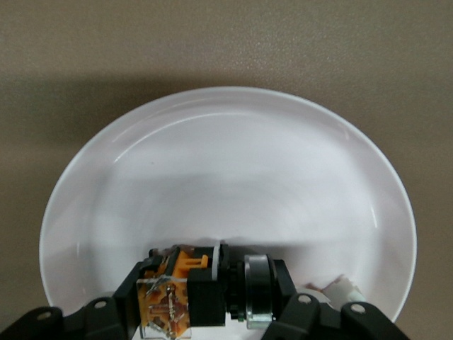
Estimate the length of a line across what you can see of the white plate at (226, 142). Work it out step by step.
True size ≈ 16.8 cm
Opposite edges: (50, 199), (410, 205)
Apparent size = sqrt((410 - 50)^2 + (205 - 199)^2) = 360 px
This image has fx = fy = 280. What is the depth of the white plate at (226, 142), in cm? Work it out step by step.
Depth = focal length * true size / apparent size = 280 * 16.8 / 360 = 13.1 cm
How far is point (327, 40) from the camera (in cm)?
12.4
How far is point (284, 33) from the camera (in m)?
0.12
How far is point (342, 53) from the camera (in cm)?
12.5
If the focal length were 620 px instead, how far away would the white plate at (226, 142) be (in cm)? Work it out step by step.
Depth = focal length * true size / apparent size = 620 * 16.8 / 360 = 28.9 cm
